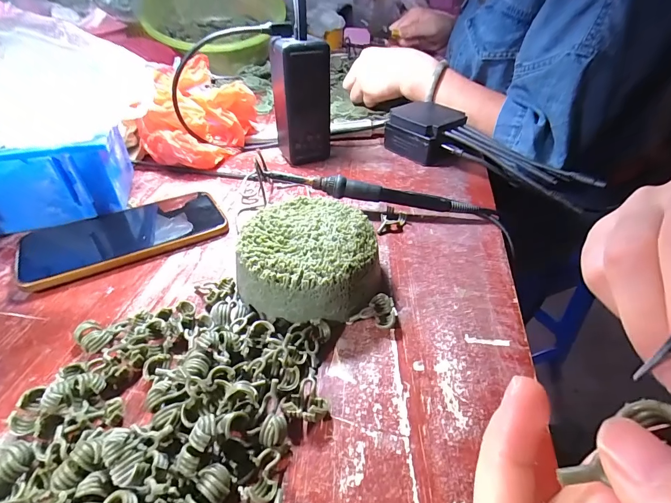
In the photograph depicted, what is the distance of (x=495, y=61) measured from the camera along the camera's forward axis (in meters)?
0.458

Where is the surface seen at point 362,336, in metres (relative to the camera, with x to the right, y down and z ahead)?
(0.018, 0.058, 0.242)

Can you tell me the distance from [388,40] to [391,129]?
0.258m

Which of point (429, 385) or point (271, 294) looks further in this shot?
point (271, 294)

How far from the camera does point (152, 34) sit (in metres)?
0.651

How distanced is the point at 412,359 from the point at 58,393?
199 millimetres

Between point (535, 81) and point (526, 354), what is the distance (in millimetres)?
328

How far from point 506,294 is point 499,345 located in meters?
0.051

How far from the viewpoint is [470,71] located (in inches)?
19.47

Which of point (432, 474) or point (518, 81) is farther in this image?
point (518, 81)

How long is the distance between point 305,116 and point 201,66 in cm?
15.3

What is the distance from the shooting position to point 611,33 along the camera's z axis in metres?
0.351

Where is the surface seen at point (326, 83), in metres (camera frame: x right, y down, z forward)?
(-0.010, -0.187, 0.397)

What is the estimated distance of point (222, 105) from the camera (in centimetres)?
44.1

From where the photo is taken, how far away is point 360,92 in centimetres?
53.0

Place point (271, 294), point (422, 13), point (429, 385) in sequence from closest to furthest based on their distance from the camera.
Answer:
point (429, 385) < point (271, 294) < point (422, 13)

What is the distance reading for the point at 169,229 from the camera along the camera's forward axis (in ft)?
1.460

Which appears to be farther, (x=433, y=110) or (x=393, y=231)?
(x=433, y=110)

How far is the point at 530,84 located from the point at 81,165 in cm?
47.3

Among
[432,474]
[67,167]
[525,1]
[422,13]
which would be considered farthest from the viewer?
[422,13]

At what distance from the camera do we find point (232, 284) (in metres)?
0.267

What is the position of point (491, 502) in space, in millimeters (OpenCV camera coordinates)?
(42, 68, 96)

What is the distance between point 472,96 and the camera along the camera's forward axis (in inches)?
18.31
